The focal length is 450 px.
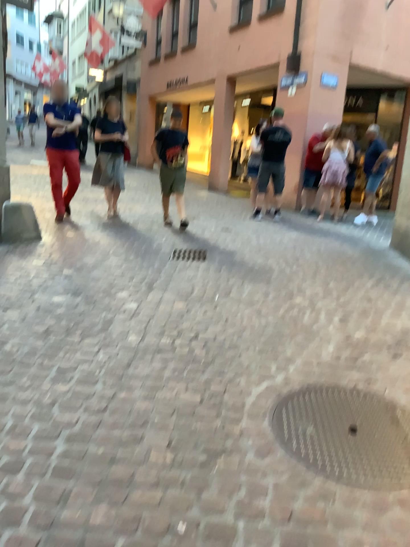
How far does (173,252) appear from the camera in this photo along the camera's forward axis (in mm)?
4930

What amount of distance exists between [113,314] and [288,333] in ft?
3.91

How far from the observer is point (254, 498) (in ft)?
5.17

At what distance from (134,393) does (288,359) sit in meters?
0.93

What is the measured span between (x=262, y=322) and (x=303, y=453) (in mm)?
1369

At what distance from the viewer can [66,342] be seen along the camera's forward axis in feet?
8.70

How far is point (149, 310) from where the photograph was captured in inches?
129

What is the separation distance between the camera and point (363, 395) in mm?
2281

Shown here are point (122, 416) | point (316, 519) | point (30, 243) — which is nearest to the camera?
point (316, 519)

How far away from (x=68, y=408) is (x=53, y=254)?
259 centimetres

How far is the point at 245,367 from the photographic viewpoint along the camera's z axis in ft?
8.23

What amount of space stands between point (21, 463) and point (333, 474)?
1.17m

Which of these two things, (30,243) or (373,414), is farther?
(30,243)

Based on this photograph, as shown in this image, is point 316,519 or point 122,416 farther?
point 122,416

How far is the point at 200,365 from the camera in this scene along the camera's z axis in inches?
98.8

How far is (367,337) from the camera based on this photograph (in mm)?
2961

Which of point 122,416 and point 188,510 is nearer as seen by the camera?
point 188,510

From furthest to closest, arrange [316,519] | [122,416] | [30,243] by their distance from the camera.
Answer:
[30,243] > [122,416] > [316,519]

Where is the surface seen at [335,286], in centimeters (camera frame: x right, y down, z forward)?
(117, 17, 403)

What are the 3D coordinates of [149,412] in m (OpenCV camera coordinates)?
(-0.25, 0.66, 2.06)

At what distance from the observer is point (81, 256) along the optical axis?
14.4ft

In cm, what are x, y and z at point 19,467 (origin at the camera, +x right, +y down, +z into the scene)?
(-68, 74, 167)

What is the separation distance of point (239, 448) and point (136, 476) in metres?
0.43
